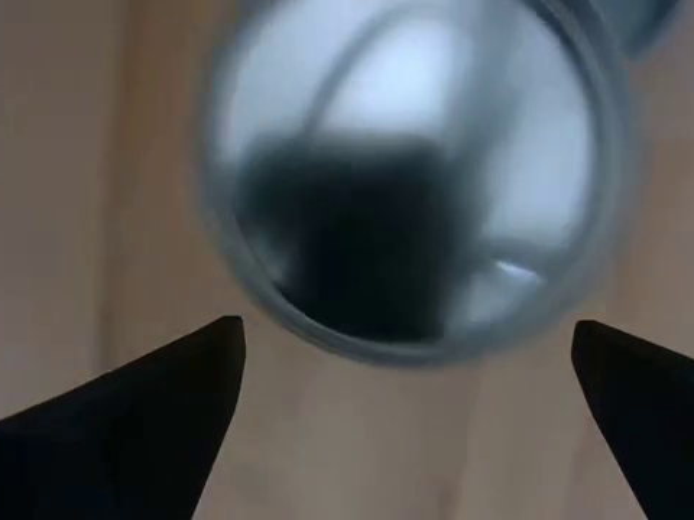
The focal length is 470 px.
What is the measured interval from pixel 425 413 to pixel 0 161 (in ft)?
0.543

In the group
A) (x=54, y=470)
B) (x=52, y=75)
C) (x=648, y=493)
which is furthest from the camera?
(x=52, y=75)

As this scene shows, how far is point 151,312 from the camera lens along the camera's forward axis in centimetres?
16.2

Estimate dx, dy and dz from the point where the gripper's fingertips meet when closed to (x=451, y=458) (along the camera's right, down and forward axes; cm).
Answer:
(2.2, 5.4, 6.3)

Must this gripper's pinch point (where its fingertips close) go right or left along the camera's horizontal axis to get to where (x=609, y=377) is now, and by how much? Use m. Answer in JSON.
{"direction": "right", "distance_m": 0.036}

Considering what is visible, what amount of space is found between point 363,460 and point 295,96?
0.130 metres

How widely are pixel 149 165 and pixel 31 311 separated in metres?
0.062

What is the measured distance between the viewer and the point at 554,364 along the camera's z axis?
0.170m

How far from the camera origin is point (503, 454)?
0.172 metres

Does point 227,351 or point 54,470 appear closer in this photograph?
point 54,470

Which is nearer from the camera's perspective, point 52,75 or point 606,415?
point 606,415

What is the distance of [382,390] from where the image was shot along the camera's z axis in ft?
0.551

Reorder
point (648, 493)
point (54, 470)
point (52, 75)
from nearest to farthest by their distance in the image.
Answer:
point (54, 470)
point (648, 493)
point (52, 75)

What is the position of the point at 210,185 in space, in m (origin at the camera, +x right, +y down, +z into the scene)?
(-0.045, -0.025, 0.159)

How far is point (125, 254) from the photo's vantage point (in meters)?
0.160

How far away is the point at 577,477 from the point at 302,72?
0.593 ft

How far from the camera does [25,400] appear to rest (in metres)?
0.163

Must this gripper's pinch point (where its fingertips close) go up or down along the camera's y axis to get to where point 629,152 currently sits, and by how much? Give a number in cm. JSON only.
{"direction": "up", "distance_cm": 5.9}

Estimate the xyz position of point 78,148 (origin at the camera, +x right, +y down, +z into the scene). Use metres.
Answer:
(-0.086, -0.036, 0.156)

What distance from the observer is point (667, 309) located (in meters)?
0.170

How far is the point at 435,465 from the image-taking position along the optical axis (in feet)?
0.563

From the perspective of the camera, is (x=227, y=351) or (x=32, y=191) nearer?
(x=227, y=351)

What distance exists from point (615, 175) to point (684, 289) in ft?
0.175

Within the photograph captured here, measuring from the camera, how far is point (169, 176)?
15.8 centimetres

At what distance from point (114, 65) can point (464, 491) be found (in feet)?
0.632

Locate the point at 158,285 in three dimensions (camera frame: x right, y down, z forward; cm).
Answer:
(-6.3, 0.9, 16.1)

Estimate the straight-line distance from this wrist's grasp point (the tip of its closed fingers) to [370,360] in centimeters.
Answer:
6.1
